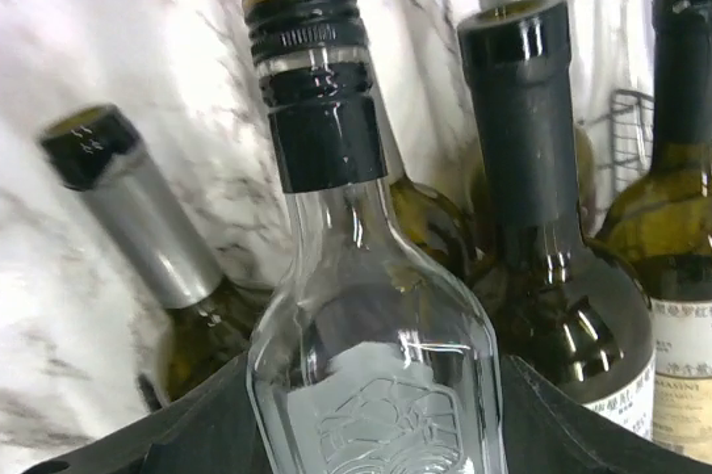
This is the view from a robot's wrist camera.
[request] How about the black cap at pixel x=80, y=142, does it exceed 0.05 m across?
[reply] No.
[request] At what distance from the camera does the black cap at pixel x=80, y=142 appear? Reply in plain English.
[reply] Looking through the camera, the black cap at pixel x=80, y=142 is about 0.159 m away.
